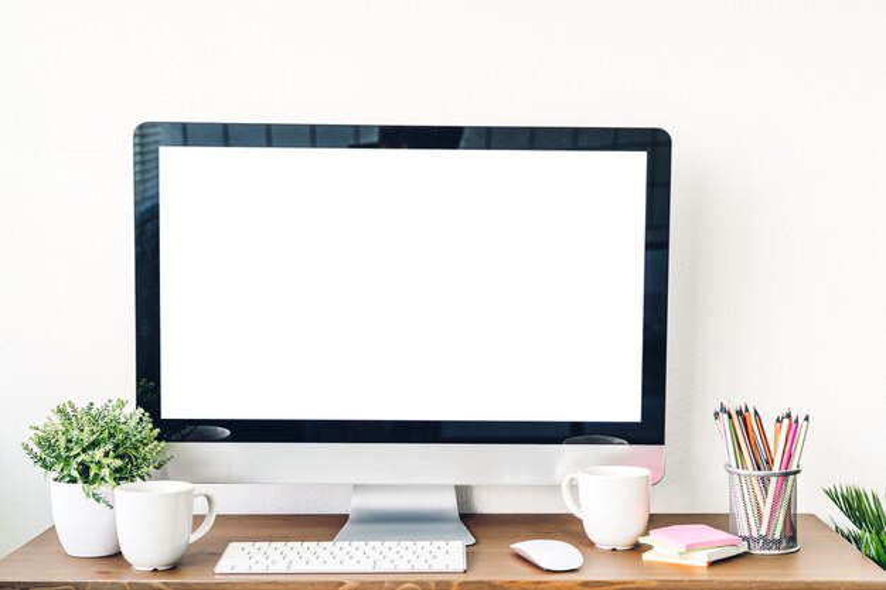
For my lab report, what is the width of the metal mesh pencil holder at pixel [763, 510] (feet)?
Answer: 0.3
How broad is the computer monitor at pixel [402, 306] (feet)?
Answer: 2.1
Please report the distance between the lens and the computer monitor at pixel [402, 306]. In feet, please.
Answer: 5.7
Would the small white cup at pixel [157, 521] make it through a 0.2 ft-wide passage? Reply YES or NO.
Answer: NO.
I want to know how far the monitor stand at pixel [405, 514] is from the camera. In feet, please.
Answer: 5.8
